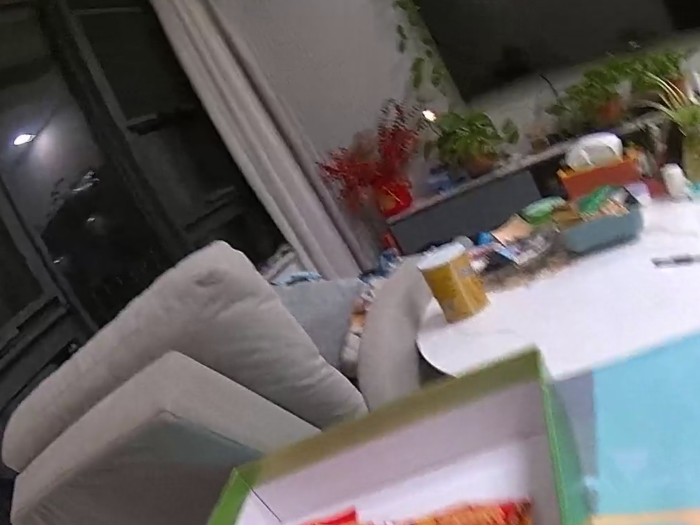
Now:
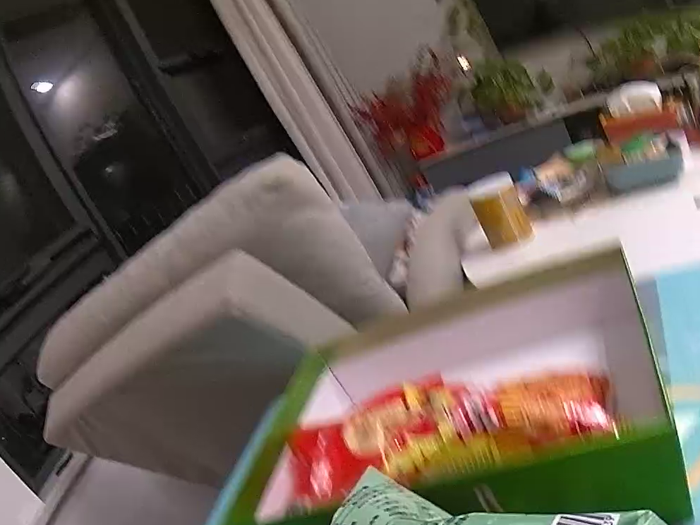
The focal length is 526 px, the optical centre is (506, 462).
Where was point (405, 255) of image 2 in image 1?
[360, 327]
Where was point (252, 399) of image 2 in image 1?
[202, 494]
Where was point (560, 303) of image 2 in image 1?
[484, 414]
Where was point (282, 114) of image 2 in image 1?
[250, 174]
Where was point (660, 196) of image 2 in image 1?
[618, 257]
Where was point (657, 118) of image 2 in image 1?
[617, 169]
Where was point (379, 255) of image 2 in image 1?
[327, 337]
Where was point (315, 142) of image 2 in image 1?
[283, 201]
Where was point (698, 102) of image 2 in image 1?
[659, 149]
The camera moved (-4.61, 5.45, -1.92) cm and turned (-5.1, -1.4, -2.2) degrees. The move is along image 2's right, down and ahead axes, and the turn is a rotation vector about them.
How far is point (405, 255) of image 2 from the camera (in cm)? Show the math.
Same point in image 1: (360, 327)
Lens distortion: too large to triangulate
Estimated depth ≈ 81.8 cm
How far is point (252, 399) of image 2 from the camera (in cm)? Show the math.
Same point in image 1: (202, 494)
Lens distortion: too large to triangulate
Estimated depth ≈ 60.7 cm
